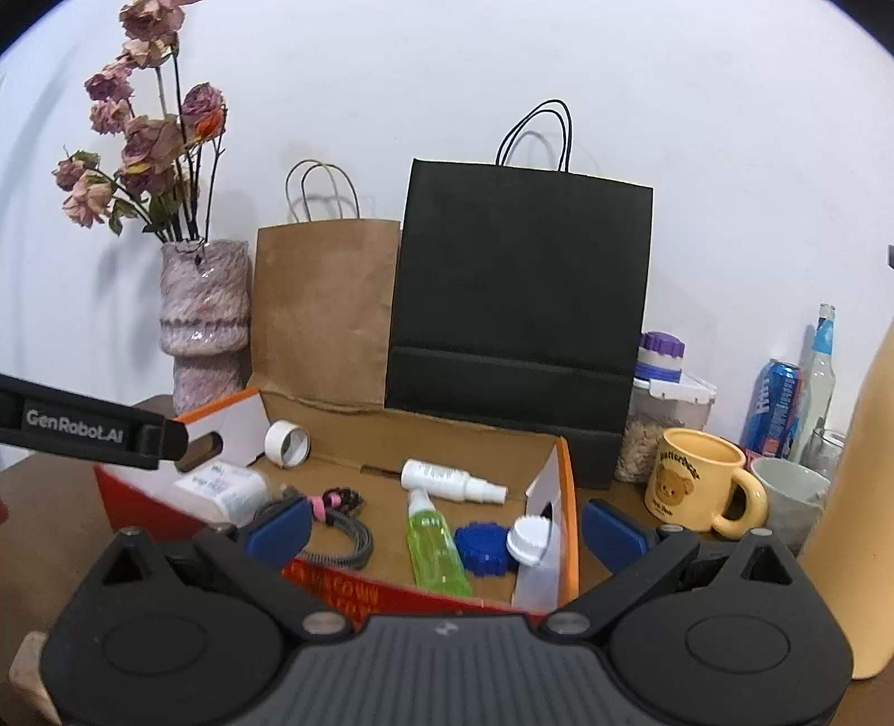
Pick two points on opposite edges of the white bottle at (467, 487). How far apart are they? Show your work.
True size ~ 9.9 cm
Endpoints: (401, 472), (505, 496)
Apparent size = sqrt((505 - 401)**2 + (496 - 472)**2) = 107 px
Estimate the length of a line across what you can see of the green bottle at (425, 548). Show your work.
True size ~ 3.1 cm
Endpoints: (410, 554), (452, 539)
Apparent size = sqrt((452 - 410)**2 + (554 - 539)**2) = 45 px
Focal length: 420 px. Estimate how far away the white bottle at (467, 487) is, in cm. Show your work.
Depth = focal length * true size / apparent size = 420 * 9.9 / 107 = 38.9 cm
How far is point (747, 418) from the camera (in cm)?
50.6
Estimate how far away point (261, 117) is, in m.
0.469
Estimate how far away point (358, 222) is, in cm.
44.9
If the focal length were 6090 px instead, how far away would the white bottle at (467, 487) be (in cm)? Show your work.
Depth = focal length * true size / apparent size = 6090 * 9.9 / 107 = 563.5 cm
